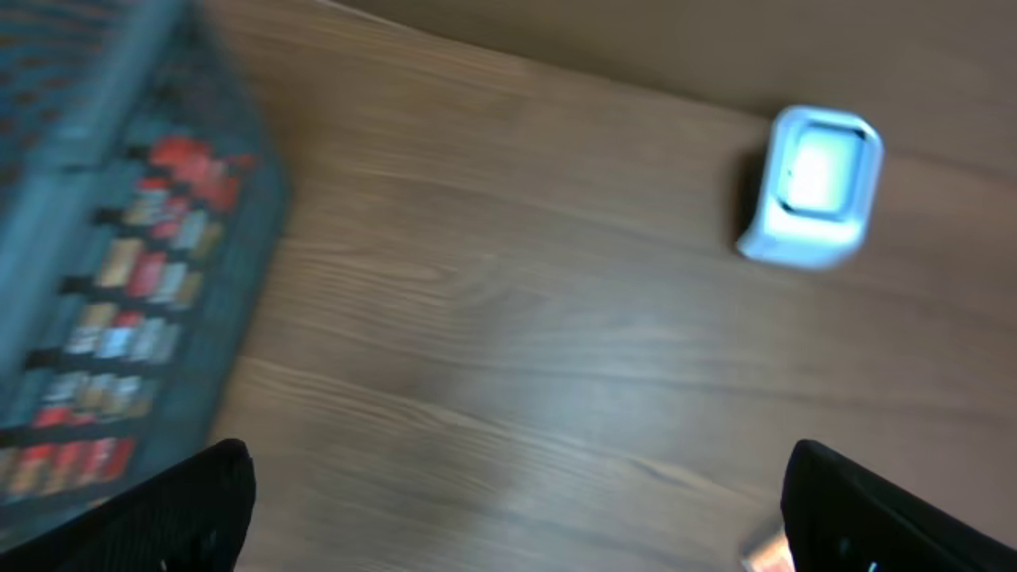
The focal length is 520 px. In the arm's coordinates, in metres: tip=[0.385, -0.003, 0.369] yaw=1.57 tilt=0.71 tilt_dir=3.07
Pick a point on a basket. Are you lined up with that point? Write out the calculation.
Basket: at (143, 181)
Spot straight below the gripper: (479, 432)
Offset right in the picture: about -0.190 m
Offset up in the picture: about 0.134 m
Picture right, in the arm's axes = (cos(yaw), sin(yaw)) = (cos(1.57), sin(1.57)) = (0.001, 1.000)
Picture up, in the arm's axes = (-sin(yaw), cos(yaw)) = (-1.000, 0.001)
Move = offset right * picture right + offset up * picture up = -0.190 * (0.001, 1.000) + 0.134 * (-1.000, 0.001) = (-0.134, -0.190) m
Goal = tip + move = (0.385, -0.003) + (-0.134, -0.190) = (0.251, -0.193) m
Length of the move = sqrt((-0.134)^2 + (-0.190)^2) = 0.232 m
Lined up (within 0.02 m)? 0.232 >= 0.02, so no
